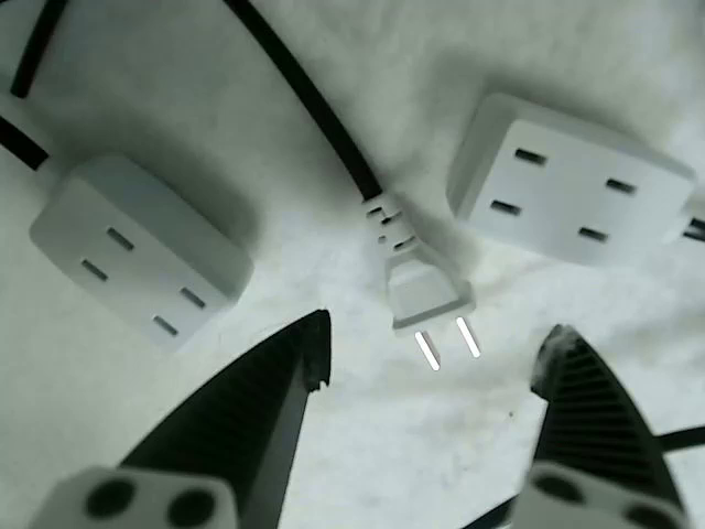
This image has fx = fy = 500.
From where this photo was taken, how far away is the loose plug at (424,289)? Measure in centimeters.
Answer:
About 14.7 cm
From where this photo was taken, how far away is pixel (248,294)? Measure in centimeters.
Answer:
About 15.4 cm
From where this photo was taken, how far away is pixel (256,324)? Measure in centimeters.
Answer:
About 15.8 cm
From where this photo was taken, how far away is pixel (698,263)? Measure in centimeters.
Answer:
About 15.0 cm
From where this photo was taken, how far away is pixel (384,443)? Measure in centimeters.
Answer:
About 18.0 cm
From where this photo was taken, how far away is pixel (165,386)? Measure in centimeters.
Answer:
About 16.8 cm
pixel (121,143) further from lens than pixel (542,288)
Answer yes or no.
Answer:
No
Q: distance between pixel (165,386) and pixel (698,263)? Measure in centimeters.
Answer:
About 17.2 cm
